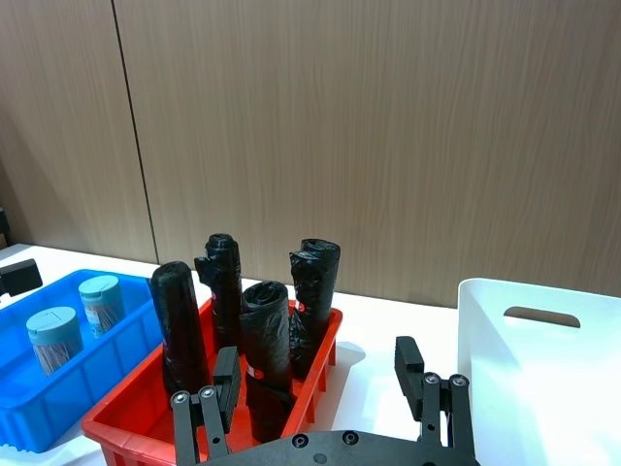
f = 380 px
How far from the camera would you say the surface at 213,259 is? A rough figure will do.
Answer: 0.45 metres
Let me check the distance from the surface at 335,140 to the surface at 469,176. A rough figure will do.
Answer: 0.20 metres
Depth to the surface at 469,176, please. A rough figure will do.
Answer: 0.53 metres
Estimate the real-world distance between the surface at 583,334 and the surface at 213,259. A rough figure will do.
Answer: 0.43 metres
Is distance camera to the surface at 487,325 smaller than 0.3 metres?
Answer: no
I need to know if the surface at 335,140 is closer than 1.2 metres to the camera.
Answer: yes
